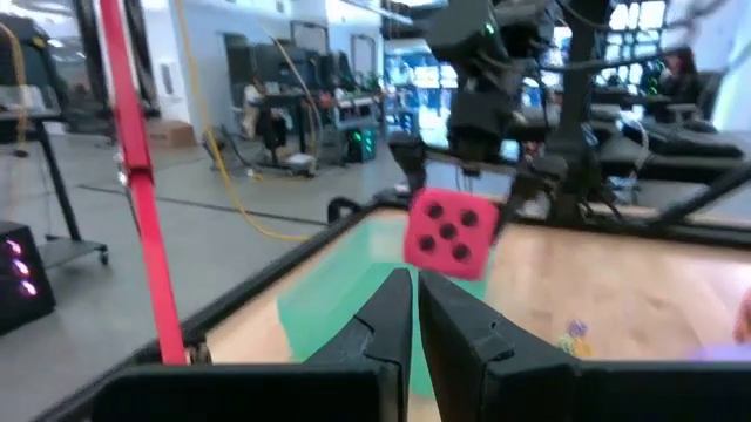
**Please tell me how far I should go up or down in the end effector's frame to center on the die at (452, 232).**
8.4 centimetres down

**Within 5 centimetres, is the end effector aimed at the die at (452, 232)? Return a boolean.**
false

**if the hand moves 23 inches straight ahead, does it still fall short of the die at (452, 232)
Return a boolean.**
false

